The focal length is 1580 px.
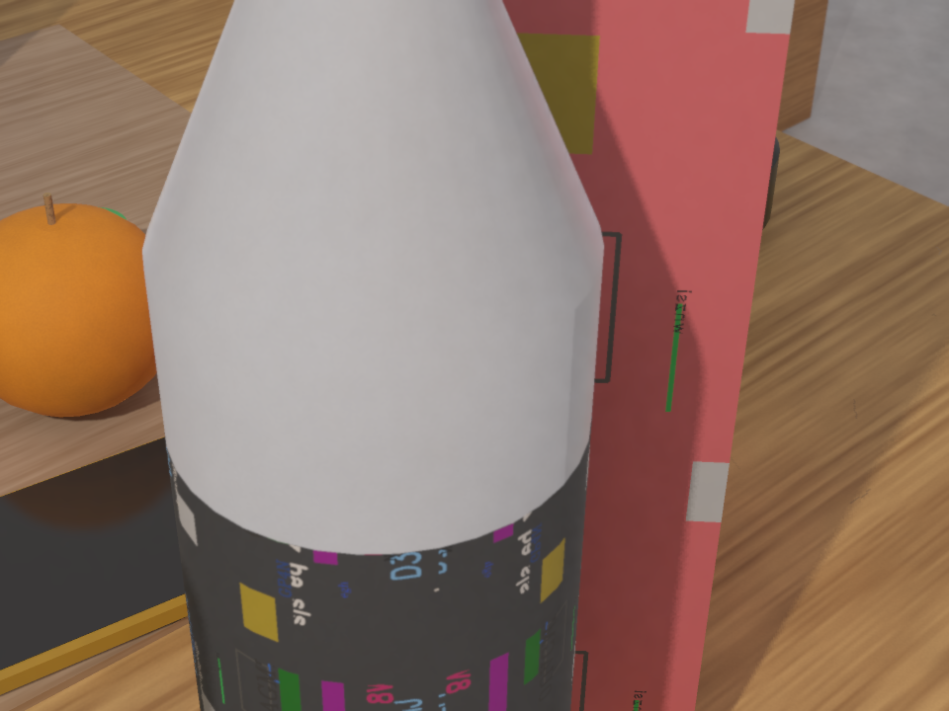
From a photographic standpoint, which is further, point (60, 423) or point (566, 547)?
point (60, 423)

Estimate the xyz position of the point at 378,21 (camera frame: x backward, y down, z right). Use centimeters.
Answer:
(-22.0, -4.7, -1.3)

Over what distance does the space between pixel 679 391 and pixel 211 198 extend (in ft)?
0.413

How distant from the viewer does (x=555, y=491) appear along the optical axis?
0.869 feet

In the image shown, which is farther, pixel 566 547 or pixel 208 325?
pixel 566 547

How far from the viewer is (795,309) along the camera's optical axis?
1.901ft

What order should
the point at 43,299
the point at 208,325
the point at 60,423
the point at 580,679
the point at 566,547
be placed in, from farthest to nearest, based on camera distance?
the point at 60,423
the point at 43,299
the point at 580,679
the point at 566,547
the point at 208,325

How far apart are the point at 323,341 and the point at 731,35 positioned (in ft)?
0.328

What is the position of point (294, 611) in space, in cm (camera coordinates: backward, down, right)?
(-26.3, 4.3, -3.0)

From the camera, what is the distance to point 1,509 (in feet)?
1.534

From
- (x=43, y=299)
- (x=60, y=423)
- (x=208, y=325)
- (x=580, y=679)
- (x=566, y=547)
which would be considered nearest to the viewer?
(x=208, y=325)

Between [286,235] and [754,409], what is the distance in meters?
0.327

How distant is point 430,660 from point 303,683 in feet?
0.075

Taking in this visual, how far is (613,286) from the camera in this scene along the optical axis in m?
0.312

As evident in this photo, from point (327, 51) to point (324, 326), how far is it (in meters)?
0.039

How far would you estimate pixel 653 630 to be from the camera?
14.44 inches

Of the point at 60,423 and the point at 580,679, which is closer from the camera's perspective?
the point at 580,679

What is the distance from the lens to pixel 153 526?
462mm

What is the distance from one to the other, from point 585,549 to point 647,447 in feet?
0.105

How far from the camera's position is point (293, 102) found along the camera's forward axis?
224mm

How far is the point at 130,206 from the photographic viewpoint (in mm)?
627

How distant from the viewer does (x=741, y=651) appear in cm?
44.0

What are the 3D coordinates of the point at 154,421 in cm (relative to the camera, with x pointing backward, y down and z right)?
(-51.6, 2.2, -10.5)
